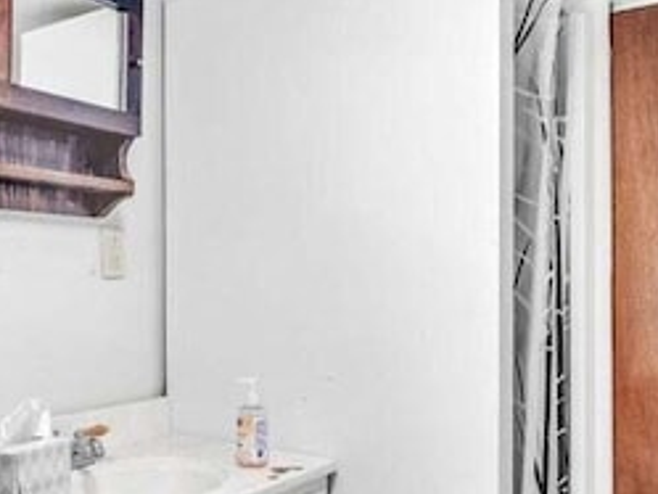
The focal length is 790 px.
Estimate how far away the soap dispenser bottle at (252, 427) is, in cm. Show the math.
Opposite edges: (252, 376), (252, 468)
Real span ~ 20.3 cm
Span in pixels = 468 - 376 = 92 px
Distance from the camera = focal length * real span / span in pixels = 790 * 20.3 / 92 = 174.3 cm
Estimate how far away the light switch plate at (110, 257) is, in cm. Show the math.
Opposite edges: (112, 228), (112, 280)
Real span ~ 13.1 cm
Span in pixels = 280 - 228 = 52 px
Distance from the camera = focal length * real span / span in pixels = 790 * 13.1 / 52 = 199.0 cm
